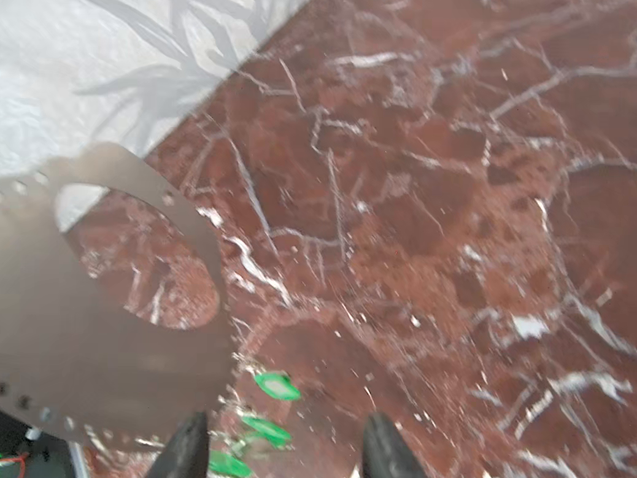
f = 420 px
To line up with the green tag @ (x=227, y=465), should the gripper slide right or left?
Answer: left
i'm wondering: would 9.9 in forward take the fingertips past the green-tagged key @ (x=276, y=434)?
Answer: yes
